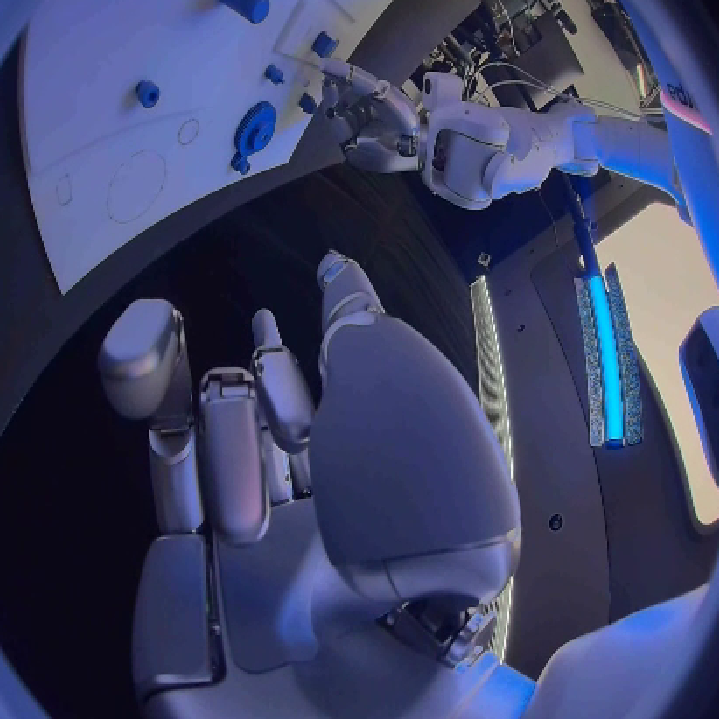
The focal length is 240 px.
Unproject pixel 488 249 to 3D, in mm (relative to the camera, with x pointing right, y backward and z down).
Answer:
(1594, -2547, -1059)

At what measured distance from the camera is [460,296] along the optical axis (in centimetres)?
242.4

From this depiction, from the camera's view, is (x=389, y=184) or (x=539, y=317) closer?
(x=539, y=317)

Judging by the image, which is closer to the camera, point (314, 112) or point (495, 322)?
point (314, 112)

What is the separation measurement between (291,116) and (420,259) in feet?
5.976

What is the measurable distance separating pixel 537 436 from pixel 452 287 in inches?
57.47

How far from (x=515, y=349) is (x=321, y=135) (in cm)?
193.7

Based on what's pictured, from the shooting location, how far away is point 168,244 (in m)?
0.235

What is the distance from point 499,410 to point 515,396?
0.465ft

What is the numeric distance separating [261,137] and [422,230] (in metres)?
2.325

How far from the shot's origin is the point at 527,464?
1188 mm

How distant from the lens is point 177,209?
197 millimetres

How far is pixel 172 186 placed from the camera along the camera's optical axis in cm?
16.5

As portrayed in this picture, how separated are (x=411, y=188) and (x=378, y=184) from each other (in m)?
0.932

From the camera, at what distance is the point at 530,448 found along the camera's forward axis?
4.006ft

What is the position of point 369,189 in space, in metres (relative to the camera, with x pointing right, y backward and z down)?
(0.102, -1.676, -1.064)

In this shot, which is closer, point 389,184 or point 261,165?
point 261,165

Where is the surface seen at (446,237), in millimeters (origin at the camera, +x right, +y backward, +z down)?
(1078, -2632, -1177)

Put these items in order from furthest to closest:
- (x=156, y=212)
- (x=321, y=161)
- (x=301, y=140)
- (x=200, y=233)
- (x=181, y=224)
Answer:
(x=321, y=161) → (x=301, y=140) → (x=200, y=233) → (x=181, y=224) → (x=156, y=212)

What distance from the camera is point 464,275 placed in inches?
108.38

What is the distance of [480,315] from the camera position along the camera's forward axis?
239.0 centimetres

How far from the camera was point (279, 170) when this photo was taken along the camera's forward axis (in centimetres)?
38.1

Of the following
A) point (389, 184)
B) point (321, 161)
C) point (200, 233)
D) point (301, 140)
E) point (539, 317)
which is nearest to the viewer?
point (200, 233)
